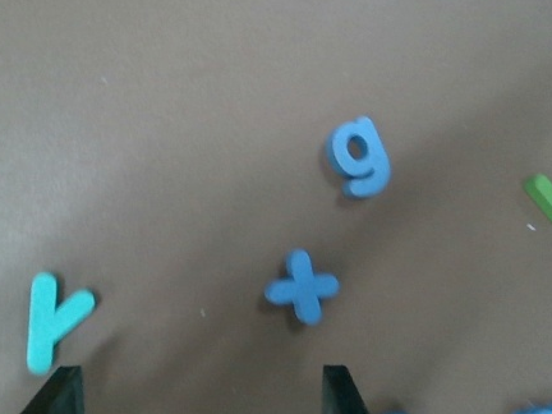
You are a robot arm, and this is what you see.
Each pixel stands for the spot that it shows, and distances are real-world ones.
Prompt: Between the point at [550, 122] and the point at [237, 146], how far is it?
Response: ~17.1 centimetres.

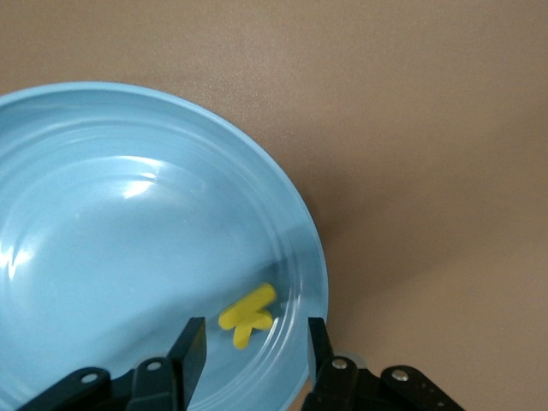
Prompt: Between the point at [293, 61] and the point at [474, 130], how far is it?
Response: ~10.8 centimetres.

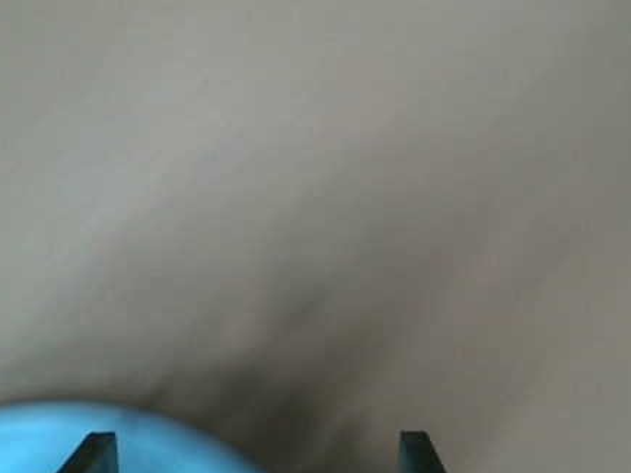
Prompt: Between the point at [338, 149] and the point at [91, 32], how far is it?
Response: ~9.8 centimetres.

